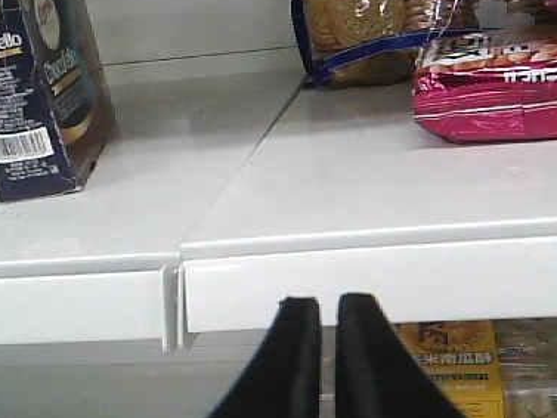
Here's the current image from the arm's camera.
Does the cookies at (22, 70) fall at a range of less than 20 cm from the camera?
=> no
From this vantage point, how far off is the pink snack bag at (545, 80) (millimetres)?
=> 326 mm
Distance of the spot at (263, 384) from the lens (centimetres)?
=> 9 cm
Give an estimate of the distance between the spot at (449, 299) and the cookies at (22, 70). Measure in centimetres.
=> 24 cm
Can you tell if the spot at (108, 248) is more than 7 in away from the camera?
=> yes
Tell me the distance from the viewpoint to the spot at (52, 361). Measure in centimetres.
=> 83 cm
